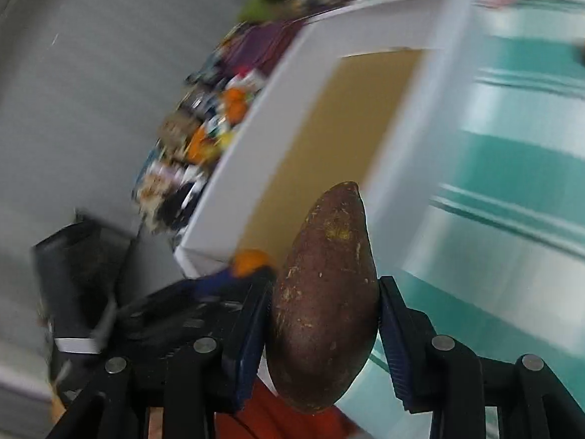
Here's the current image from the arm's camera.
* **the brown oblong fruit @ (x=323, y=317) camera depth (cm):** 9.3
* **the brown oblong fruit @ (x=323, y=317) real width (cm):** 3.7
